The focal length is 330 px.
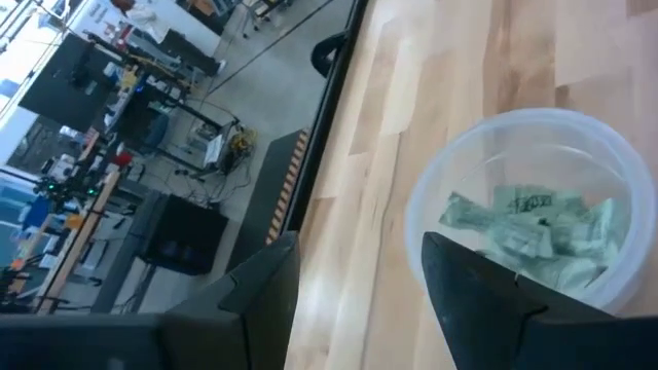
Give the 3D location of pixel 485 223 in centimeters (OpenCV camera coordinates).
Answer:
(7.7, 1.8, 16.6)

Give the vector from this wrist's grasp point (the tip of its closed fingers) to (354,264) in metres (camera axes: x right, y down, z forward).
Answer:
(0.011, 0.055, 0.213)

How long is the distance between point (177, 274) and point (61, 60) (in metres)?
1.916

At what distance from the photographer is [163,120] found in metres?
3.365

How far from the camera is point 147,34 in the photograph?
3.943m

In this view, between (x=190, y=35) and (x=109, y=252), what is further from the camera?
(x=190, y=35)

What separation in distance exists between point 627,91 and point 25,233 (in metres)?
3.698

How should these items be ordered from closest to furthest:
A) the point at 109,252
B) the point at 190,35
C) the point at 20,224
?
the point at 20,224 < the point at 109,252 < the point at 190,35

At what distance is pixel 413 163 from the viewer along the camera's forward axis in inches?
12.71

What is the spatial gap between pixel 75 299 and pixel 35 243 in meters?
0.752

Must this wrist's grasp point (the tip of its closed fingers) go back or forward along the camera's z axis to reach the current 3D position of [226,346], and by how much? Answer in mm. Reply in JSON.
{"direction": "back", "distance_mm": 60}

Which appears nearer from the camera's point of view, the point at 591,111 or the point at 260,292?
the point at 260,292

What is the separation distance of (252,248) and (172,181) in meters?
2.007

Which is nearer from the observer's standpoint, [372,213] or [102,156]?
[372,213]

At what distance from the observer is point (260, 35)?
13.577 feet

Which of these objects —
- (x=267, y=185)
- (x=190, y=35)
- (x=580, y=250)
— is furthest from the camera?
(x=190, y=35)

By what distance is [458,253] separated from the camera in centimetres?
8.7

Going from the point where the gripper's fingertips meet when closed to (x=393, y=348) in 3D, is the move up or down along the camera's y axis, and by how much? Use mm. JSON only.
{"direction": "down", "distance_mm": 105}

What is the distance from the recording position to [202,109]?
13.411 feet

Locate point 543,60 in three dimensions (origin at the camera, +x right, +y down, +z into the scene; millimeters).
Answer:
(172, -104, 268)

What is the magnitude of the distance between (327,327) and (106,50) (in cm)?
327.6

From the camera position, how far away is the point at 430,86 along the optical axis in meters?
0.352

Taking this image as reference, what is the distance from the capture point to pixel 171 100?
10.139 feet

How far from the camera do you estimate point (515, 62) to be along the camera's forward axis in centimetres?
28.6

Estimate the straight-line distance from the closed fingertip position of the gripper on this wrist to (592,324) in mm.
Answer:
69

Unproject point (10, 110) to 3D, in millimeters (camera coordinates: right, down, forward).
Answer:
(-3407, -823, 3501)

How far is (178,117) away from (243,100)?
732mm
